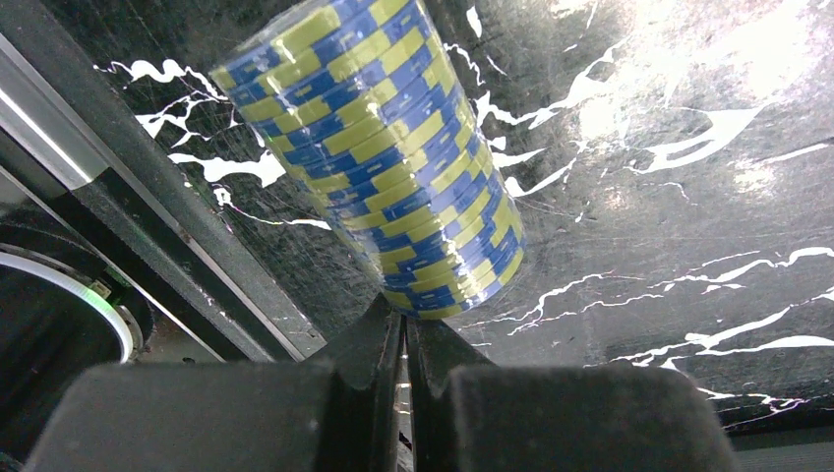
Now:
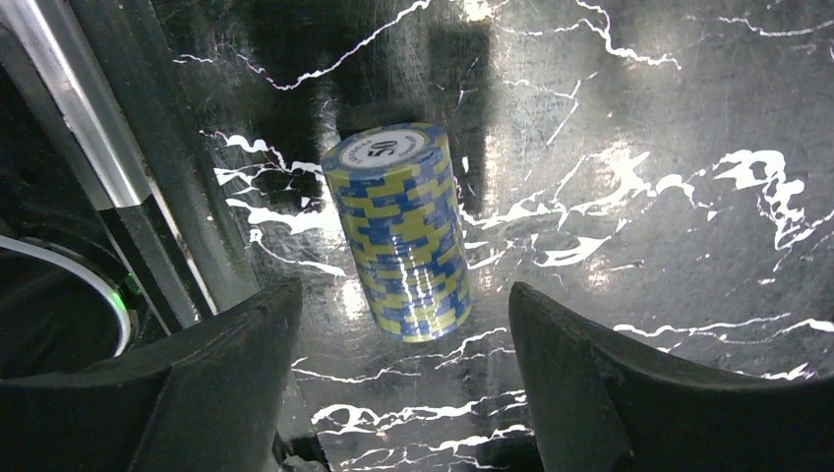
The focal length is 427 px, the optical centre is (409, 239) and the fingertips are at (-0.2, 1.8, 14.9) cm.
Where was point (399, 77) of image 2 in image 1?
out of view
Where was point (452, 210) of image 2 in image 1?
[441, 93]
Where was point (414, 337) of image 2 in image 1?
[436, 312]
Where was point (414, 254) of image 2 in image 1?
[382, 182]
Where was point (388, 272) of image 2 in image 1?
[358, 220]
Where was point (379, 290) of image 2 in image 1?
[359, 250]
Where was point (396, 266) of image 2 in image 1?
[362, 208]
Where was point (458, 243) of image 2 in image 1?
[470, 151]
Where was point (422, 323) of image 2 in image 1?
[439, 289]
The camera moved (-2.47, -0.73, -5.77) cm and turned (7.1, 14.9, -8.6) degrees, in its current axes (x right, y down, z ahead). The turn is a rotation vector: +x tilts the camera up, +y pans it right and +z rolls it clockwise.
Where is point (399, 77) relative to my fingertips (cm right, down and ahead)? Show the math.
In image 1: out of view, so can't triangulate
Depth by eye ≈ 13.9 cm
Right of the camera = (x - centre x) × depth / focal length = (399 - 409) × 13.9 / 427 = -0.3 cm
Down from the camera = (y - centre y) × depth / focal length = (77 - 239) × 13.9 / 427 = -5.3 cm
Offset = (right, down, depth) - fingertips = (-0.3, -5.3, 13.9) - (-0.2, 1.8, 14.9) = (-0.1, -7.1, -1.0) cm
Is that point where the fingertips would close? no
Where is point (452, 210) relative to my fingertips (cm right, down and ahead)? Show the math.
In image 1: (441, 93)
Lens distortion: small
Corrected for the turn = (441, 93) rotated by (-7.1, -14.9, 8.6) degrees = (347, 147)
Parallax in x = 347 - 452 = -105 px
Pixels from centre = 347 - 409 = -62 px
Depth = (focal length × move right - pixels from centre × move ahead) / parallax = (427 × (-2.47) - (-62) × (-5.77)) / (-105) = (-1054.69 - 357.74) / (-105) = -1412.43 / (-105) = 13.5 cm
Right of the camera = (x - centre x) × depth / focal length = (452 - 409) × 13.5 / 427 = 1.4 cm
Down from the camera = (y - centre y) × depth / focal length = (210 - 239) × 13.5 / 427 = -0.9 cm
Offset = (right, down, depth) - fingertips = (1.4, -0.9, 13.5) - (-0.2, 1.8, 14.9) = (1.6, -2.7, -1.4) cm
Is that point where the fingertips would close? no
